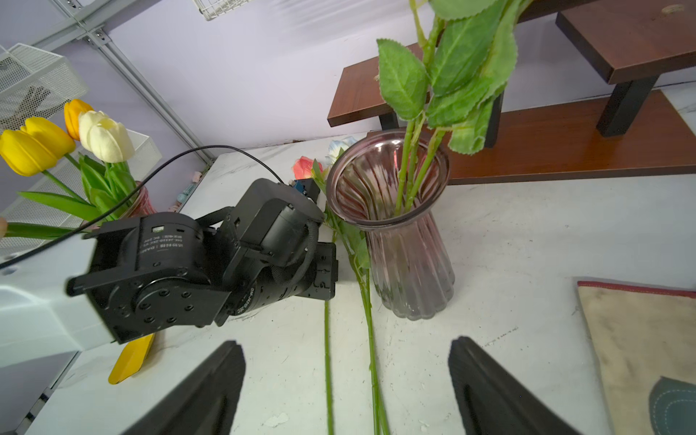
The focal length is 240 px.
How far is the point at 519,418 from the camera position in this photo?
0.061 metres

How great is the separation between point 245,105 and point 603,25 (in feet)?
2.181

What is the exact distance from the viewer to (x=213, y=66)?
57.8 cm

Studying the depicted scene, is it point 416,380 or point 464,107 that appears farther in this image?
point 416,380

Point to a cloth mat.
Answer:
(641, 357)

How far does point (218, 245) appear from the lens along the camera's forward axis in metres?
0.202

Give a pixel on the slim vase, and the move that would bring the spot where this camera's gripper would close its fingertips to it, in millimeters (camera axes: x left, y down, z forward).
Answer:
(406, 241), offset (-53, -28, 112)

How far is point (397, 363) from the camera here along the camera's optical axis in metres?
0.302

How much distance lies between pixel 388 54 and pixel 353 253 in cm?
29.3

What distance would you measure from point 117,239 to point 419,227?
22.8 centimetres

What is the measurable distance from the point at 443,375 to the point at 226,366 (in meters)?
0.278

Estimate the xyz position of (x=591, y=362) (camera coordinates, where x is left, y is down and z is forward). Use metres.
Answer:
(-0.250, 0.141, 0.245)

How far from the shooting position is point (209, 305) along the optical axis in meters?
0.185

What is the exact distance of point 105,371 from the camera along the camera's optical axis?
0.455 metres

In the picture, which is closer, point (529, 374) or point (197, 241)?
point (197, 241)

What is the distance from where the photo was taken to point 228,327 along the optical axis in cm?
41.7

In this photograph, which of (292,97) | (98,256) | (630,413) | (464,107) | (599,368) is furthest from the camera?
(292,97)

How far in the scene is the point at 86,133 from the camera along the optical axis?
0.886ft

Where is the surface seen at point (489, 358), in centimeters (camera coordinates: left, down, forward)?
(-4.9, 4.6, 8.2)
